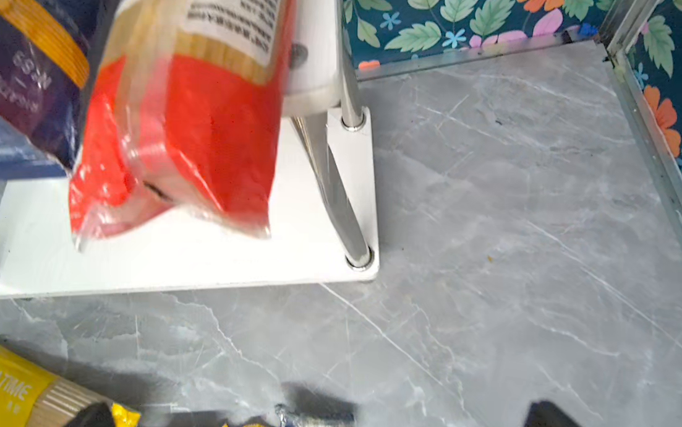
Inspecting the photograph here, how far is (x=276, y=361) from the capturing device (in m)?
0.481

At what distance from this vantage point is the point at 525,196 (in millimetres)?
509

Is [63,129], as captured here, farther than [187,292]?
No

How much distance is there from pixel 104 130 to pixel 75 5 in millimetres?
68

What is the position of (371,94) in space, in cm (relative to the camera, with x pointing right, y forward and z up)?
(4.3, 59.0, 16.0)

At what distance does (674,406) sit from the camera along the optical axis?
42.1 centimetres

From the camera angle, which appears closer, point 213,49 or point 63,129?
point 213,49

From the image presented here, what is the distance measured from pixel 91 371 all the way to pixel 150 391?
3.42 inches

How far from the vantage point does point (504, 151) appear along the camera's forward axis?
1.746ft

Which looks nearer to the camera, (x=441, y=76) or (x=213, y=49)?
(x=213, y=49)

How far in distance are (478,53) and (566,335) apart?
36.8 centimetres

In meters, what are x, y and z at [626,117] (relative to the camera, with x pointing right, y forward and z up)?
(0.347, 0.526, 0.112)

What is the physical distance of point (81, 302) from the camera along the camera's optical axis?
54.0cm

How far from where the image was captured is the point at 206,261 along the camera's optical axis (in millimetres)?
464

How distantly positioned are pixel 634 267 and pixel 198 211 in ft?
1.606

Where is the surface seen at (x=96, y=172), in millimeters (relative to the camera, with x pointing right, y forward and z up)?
(-82, 134, 13)

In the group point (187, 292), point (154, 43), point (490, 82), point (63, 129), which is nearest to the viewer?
point (154, 43)

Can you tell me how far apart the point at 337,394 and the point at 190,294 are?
21.3 centimetres

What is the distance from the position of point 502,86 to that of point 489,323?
29.1cm

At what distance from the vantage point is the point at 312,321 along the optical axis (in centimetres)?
49.1

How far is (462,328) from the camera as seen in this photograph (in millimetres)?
468

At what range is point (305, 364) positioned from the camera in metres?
0.476

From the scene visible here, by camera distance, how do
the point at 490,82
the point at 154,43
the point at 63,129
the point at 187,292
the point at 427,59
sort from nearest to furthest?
the point at 154,43, the point at 63,129, the point at 187,292, the point at 490,82, the point at 427,59
